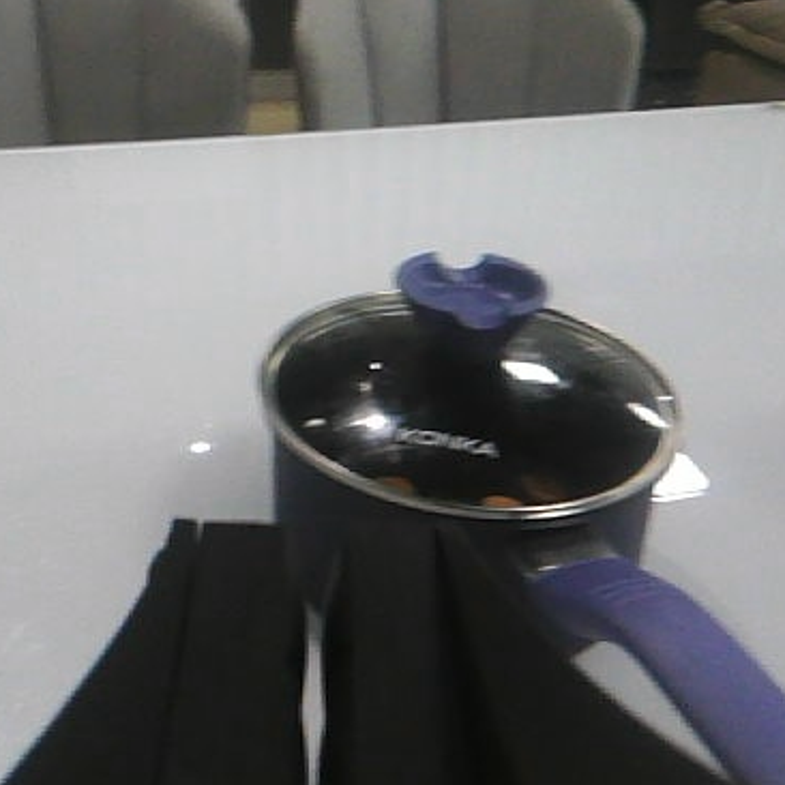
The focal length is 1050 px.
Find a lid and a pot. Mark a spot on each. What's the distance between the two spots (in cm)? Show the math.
Lid: pixel (517, 415), depth ≈ 39.5 cm
Pot: pixel (447, 400), depth ≈ 40.0 cm
Difference across the image ≈ 2.6 cm
Depth difference = 40.0 - 39.5 = 0.5 cm
Total distance = sqrt(difference across the image^2 + depth difference^2) = sqrt(2.6^2 + 0.5^2) = 2.6 cm
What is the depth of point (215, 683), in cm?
8.6
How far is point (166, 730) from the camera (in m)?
0.080
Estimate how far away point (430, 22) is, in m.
1.431
